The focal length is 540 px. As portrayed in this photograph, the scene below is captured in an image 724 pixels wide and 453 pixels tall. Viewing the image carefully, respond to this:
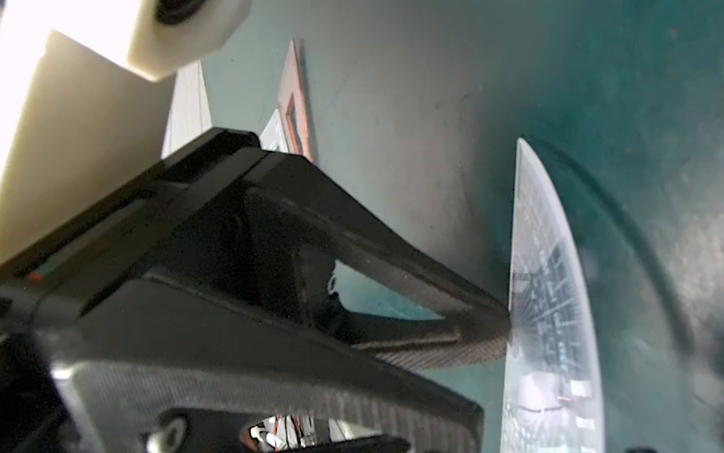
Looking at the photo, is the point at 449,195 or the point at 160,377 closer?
the point at 160,377

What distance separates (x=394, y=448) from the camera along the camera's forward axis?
0.444 ft

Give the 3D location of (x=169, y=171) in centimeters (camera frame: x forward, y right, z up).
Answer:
(16.7, -4.9, 1.5)

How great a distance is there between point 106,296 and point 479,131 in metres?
0.093

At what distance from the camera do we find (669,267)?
96 mm

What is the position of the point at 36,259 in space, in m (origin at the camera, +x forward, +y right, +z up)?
(0.139, -0.064, -0.005)

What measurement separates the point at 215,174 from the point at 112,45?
5.8cm

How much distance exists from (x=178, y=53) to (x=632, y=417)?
0.393ft

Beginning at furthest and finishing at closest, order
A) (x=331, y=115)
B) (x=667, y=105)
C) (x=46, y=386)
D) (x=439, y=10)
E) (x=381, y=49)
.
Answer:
(x=331, y=115), (x=381, y=49), (x=439, y=10), (x=46, y=386), (x=667, y=105)

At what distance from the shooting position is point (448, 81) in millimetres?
163

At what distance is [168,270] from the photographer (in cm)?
13.6

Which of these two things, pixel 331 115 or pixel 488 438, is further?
pixel 331 115

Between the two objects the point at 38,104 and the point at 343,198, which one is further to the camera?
the point at 343,198

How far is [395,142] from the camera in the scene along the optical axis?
0.684ft

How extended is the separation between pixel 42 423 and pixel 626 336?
12.1 cm

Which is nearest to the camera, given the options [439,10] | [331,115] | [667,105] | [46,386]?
[667,105]

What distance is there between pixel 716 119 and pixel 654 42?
1.9 cm

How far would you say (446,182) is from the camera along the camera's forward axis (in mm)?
176

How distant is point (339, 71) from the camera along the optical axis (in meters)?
0.249

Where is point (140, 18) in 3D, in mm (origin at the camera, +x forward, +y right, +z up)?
(108, -37, 34)

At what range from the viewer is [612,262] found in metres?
0.111

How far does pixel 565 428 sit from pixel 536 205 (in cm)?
5.6

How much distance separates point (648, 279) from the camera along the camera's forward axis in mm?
102
